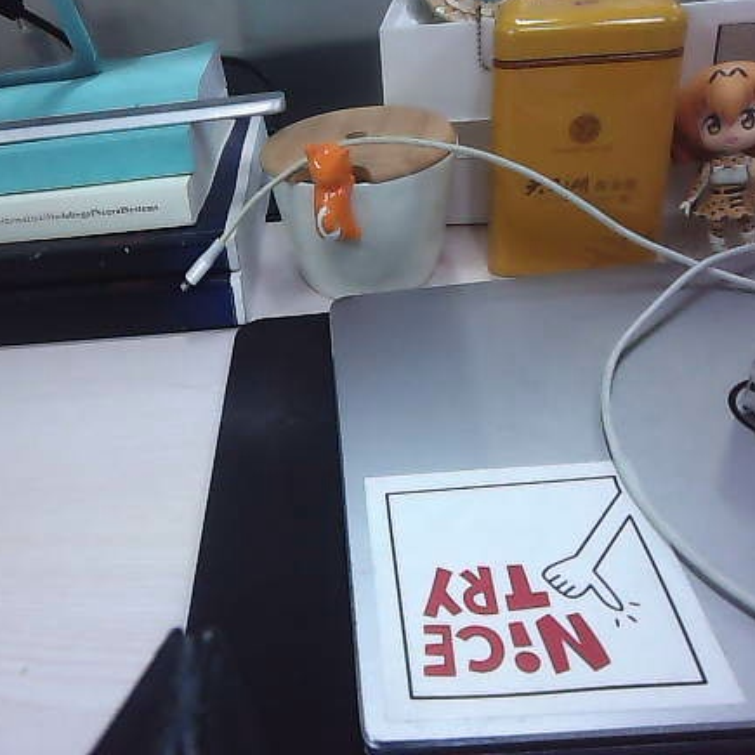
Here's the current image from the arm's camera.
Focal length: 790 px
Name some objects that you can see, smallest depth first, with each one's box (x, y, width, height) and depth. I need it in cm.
orange cat figurine: [305, 144, 56, 97]; 37.1 cm
white cup: [274, 154, 179, 145]; 40.0 cm

